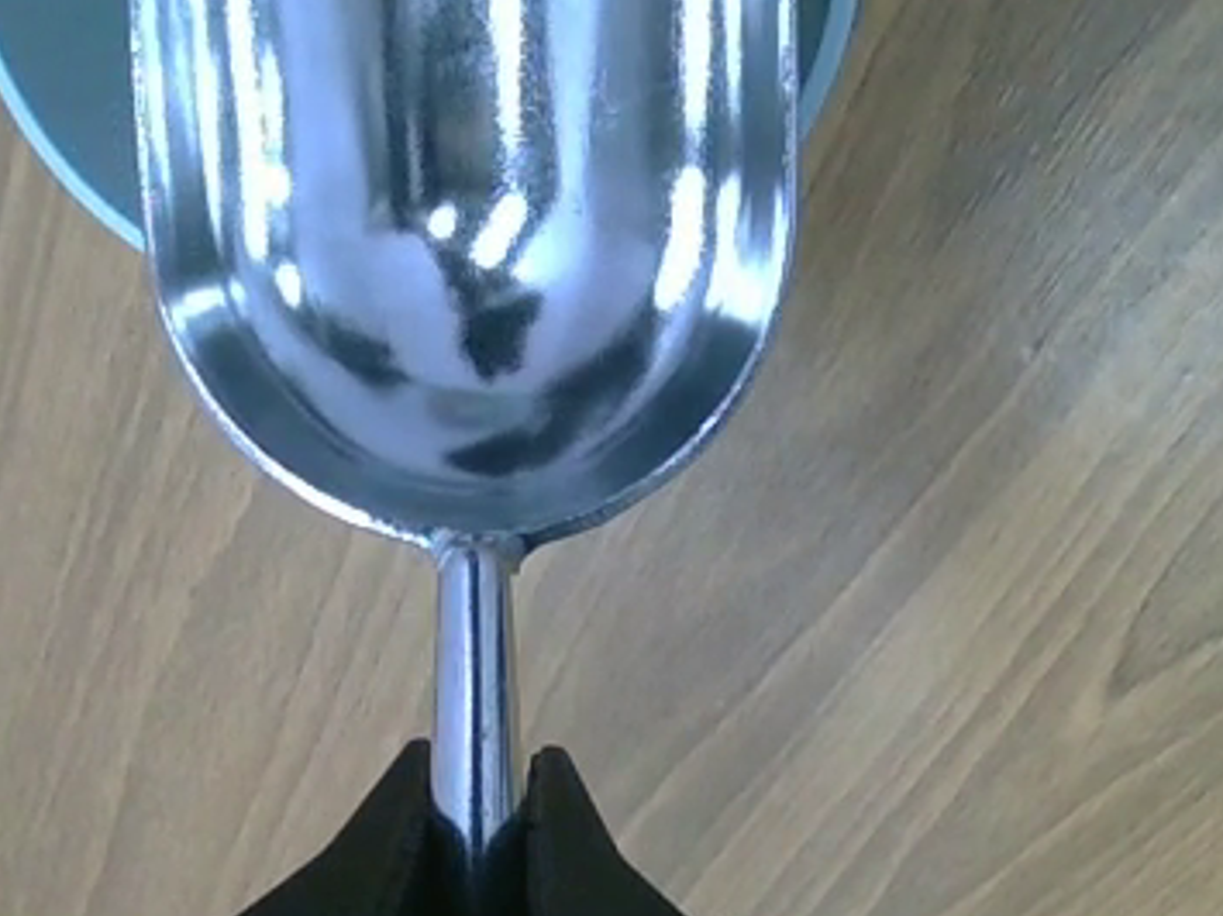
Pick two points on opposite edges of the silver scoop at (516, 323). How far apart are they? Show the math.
Real span ≈ 5.5 cm
Edges: (167, 323), (773, 323)
Span in the image = 773 - 167 = 606 px
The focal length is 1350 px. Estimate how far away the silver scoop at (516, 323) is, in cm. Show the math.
Depth = focal length × real span / span in the image = 1350 × 5.5 / 606 = 12.3 cm
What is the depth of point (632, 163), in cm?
11.7
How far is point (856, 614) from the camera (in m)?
0.221
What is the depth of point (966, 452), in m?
0.201
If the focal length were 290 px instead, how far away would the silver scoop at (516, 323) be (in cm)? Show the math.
Depth = focal length × real span / span in the image = 290 × 5.5 / 606 = 2.6 cm
